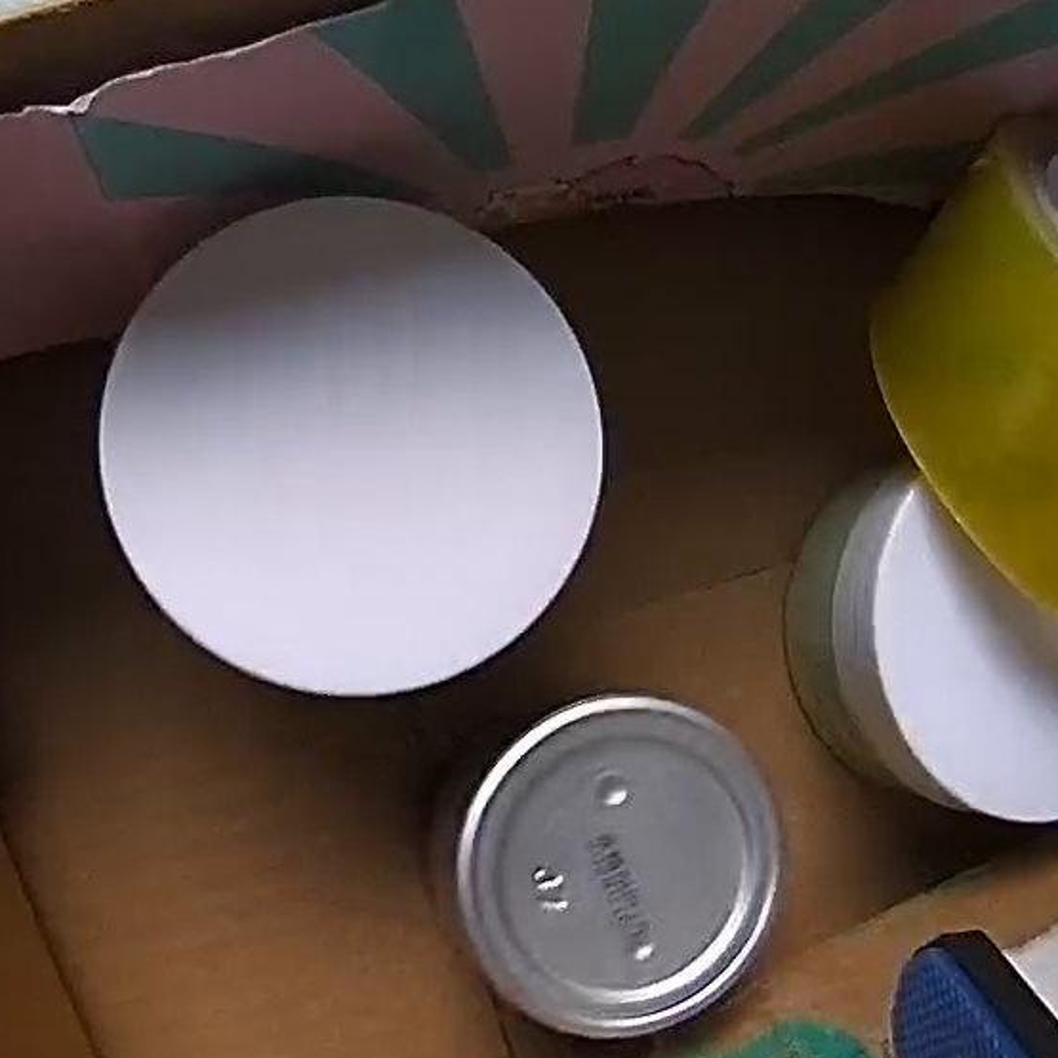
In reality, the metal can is 5.2 centimetres wide.
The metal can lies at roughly 17.3 centimetres from the camera.
